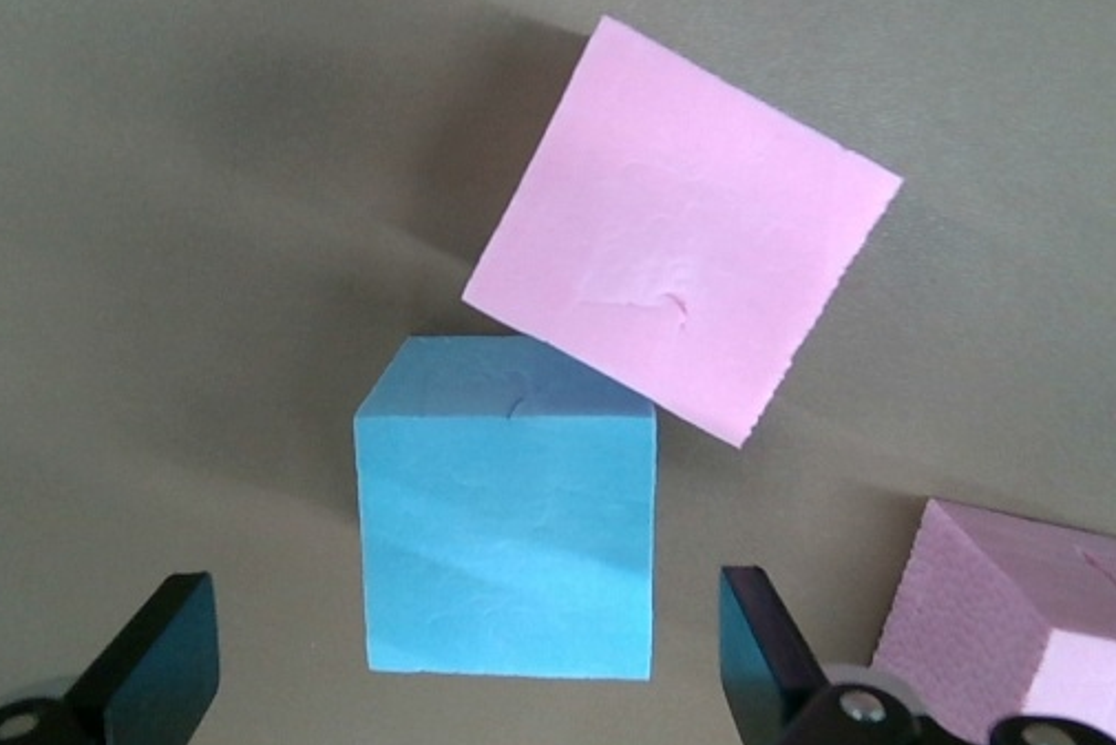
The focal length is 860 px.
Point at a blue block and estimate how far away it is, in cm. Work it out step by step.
Location: (507, 458)
Edges: (361, 507), (653, 507)
Span in the image = 653 - 361 = 292 px
Real span ≈ 6.0 cm
Distance from the camera = focal length × real span / span in the image = 860 × 6.0 / 292 = 17.7 cm
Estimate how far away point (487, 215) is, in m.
0.22
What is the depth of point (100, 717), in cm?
11.2
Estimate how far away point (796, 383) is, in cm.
22.3
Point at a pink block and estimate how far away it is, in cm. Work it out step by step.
Location: (683, 226)
Edges: (533, 157), (819, 315)
Span in the image = √((819 - 533)² + (315 - 157)²) = 327 px
Real span ≈ 6.1 cm
Distance from the camera = focal length × real span / span in the image = 860 × 6.1 / 327 = 16.0 cm
